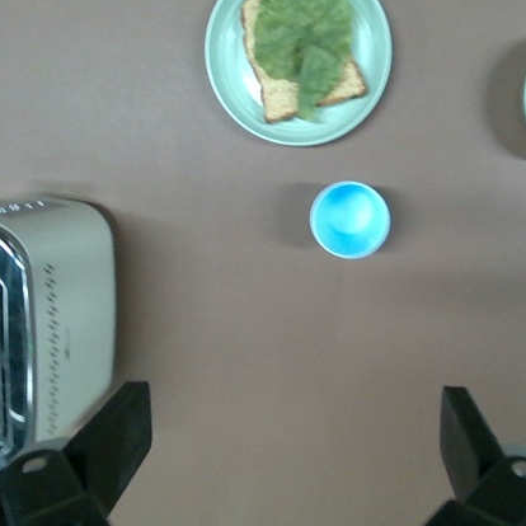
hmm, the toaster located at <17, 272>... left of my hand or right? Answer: To bring the tool in line with the toaster located at <17, 272>, nudge it left.
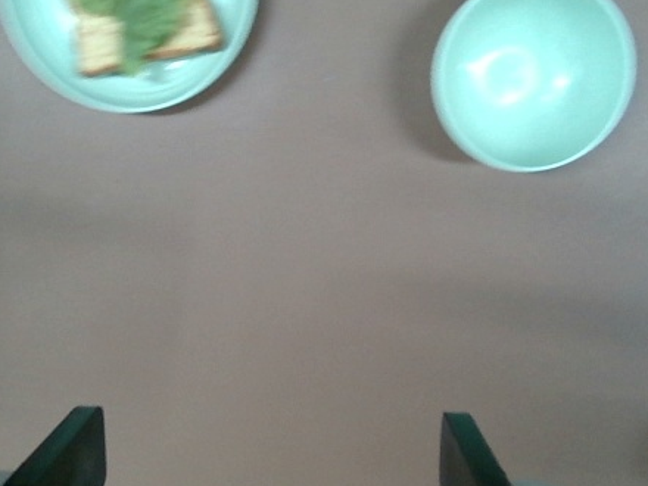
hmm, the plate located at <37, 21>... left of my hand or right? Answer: To bring the tool in line with the plate located at <37, 21>, nudge it left.
